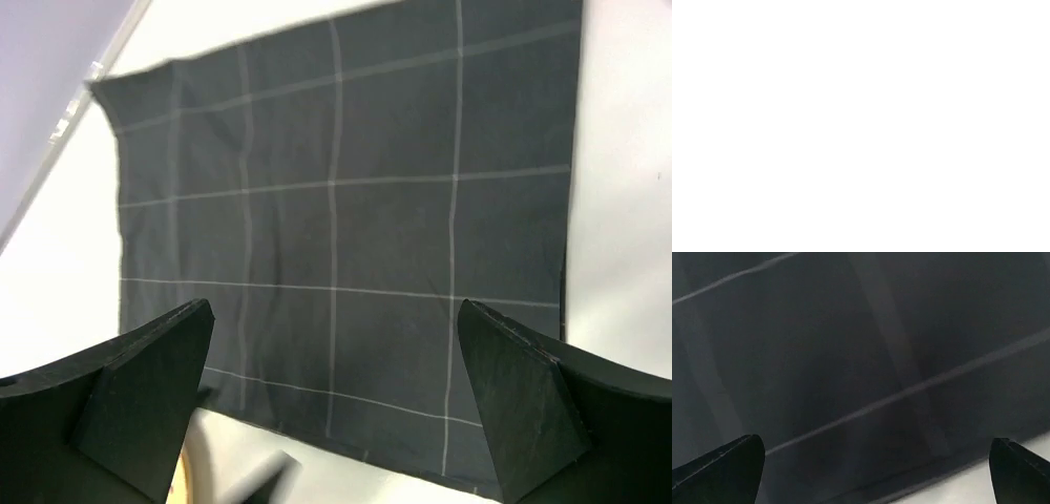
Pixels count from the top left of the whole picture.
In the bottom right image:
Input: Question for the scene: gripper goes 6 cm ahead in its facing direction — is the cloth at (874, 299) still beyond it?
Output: Yes.
